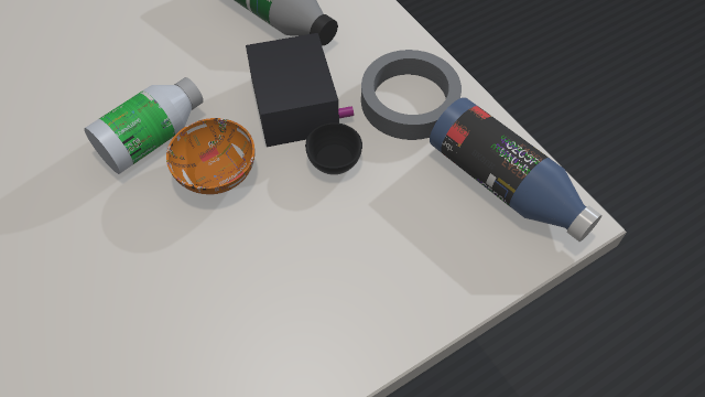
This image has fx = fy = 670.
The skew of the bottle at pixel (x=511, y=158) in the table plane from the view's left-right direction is 46 degrees.
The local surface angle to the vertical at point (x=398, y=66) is 1 degree.
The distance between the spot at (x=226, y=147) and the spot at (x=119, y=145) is 99mm.
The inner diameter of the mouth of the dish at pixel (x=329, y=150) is 51mm.
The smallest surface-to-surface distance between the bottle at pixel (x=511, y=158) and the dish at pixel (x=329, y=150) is 64mm.
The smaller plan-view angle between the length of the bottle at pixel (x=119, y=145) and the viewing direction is 45 degrees.
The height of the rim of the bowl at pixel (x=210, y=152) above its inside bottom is 30mm.
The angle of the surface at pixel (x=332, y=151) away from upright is 90 degrees.
